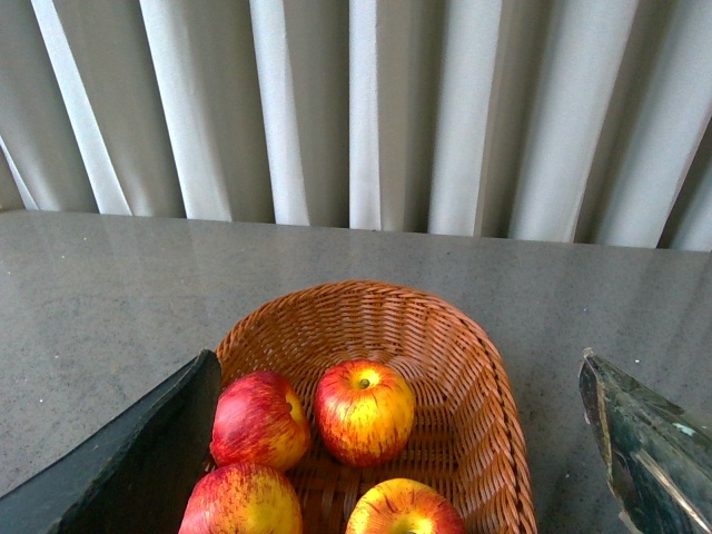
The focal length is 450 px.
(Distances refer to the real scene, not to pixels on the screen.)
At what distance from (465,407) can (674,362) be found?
0.842 ft

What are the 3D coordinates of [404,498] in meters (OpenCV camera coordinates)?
(0.027, 0.123, 0.241)

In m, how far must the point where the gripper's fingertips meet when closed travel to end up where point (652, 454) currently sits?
0.05

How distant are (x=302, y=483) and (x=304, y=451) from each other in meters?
0.03

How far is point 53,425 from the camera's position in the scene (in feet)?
1.25

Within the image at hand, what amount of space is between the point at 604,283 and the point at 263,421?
48.4 centimetres

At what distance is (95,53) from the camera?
59.9cm

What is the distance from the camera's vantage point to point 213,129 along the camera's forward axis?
636 millimetres

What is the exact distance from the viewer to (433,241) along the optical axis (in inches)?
26.05

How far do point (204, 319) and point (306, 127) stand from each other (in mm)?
301

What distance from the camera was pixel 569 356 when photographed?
45.2 cm

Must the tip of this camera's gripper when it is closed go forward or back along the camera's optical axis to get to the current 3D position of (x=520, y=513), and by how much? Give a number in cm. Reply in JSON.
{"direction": "forward", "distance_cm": 13.8}

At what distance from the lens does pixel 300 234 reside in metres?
0.68

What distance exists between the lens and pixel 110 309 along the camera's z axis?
523 mm

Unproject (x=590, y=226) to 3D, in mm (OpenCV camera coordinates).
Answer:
(360, -73, 676)

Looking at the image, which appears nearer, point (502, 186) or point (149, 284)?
point (149, 284)

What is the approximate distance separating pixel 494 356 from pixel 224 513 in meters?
0.22

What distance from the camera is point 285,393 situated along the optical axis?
1.007 feet

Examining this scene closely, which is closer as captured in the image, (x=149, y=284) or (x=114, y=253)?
(x=149, y=284)

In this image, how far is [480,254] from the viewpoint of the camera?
0.63 meters

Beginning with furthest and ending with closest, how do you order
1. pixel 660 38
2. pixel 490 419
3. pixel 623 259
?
1. pixel 623 259
2. pixel 660 38
3. pixel 490 419

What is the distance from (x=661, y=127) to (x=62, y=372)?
74.8 centimetres

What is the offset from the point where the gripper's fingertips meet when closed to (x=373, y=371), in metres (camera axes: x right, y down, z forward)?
(0.004, 0.047, 0.212)

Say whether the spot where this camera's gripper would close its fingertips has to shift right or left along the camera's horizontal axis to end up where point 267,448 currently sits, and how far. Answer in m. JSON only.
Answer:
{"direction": "left", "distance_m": 0.063}

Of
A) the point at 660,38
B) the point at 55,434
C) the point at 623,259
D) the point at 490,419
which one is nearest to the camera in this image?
the point at 490,419

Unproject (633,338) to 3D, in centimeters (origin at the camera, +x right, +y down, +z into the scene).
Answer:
(30.1, 7.0, 47.7)

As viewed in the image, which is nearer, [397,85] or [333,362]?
[333,362]
